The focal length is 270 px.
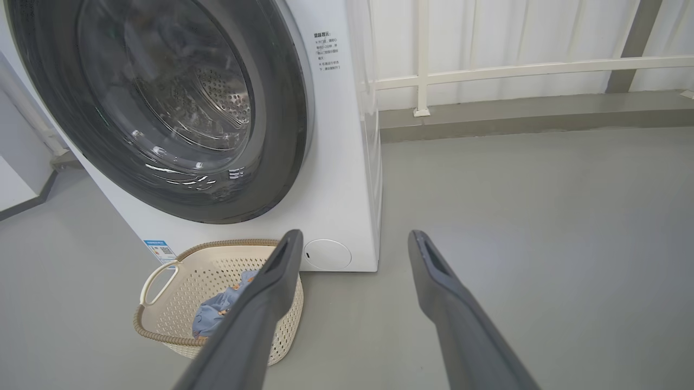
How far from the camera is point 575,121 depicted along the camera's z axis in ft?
3.300

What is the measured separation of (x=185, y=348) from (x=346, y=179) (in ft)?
1.205

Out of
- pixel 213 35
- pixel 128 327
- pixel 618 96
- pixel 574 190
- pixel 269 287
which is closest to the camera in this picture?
pixel 269 287

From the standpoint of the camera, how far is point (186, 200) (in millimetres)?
487

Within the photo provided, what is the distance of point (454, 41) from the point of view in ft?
3.472

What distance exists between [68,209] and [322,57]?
1384 millimetres

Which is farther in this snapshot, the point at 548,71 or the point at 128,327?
the point at 548,71

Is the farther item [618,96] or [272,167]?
[618,96]

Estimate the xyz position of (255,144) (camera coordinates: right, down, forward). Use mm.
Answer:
(-143, -78, 418)

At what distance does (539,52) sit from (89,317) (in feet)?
5.453

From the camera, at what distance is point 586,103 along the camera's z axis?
1056mm

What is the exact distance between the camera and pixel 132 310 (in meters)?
0.609

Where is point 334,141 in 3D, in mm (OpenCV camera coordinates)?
(-20, -82, 411)

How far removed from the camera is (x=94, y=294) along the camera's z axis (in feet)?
2.177

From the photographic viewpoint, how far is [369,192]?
47.1 centimetres

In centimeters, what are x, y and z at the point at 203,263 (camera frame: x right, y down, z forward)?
(-31.3, 14.9, 58.0)

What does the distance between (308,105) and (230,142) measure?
0.672ft

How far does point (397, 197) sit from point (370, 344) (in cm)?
45.3

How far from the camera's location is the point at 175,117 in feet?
1.616

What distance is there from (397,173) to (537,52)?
0.749 m

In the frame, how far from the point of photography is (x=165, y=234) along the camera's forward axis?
59.7cm

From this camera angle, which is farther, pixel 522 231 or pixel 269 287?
pixel 522 231

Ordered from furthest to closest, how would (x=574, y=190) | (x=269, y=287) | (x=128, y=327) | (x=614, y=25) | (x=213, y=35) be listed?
(x=614, y=25) → (x=574, y=190) → (x=128, y=327) → (x=213, y=35) → (x=269, y=287)
